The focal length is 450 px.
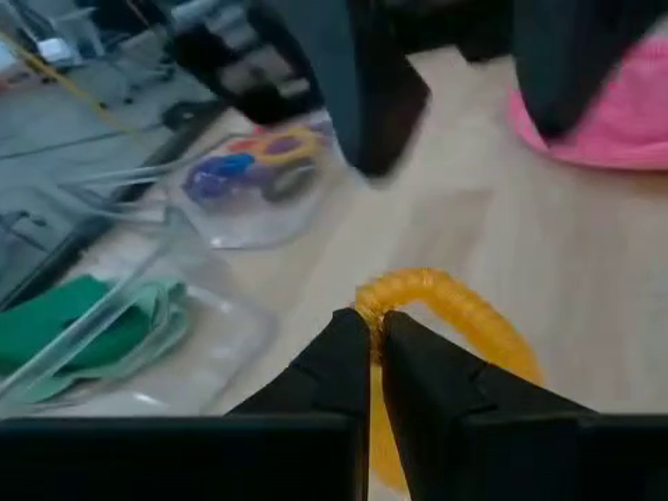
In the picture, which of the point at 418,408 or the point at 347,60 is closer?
the point at 418,408

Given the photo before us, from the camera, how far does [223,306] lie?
31.1cm

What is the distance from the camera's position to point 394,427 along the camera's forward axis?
86mm

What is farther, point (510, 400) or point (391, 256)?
point (391, 256)

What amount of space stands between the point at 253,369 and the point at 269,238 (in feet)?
0.37

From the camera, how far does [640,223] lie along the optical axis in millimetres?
231

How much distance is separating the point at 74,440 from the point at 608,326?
22.0 centimetres

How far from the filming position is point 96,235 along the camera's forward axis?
0.46 m

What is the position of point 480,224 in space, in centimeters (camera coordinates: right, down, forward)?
(8.6, -1.5, 27.1)

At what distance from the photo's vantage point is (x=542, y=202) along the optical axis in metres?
0.27

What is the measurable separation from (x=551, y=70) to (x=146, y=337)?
286 millimetres

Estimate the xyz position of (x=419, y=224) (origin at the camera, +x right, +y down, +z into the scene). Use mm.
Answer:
(54, -16, 291)

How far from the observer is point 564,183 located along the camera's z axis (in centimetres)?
26.9

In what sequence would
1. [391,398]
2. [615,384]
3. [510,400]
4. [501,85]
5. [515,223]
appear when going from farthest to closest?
[501,85] → [515,223] → [615,384] → [391,398] → [510,400]

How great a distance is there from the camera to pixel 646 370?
7.25 inches

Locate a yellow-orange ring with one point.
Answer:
[457, 323]

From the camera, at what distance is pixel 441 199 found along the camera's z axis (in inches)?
11.76

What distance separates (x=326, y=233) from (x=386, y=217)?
4.4cm
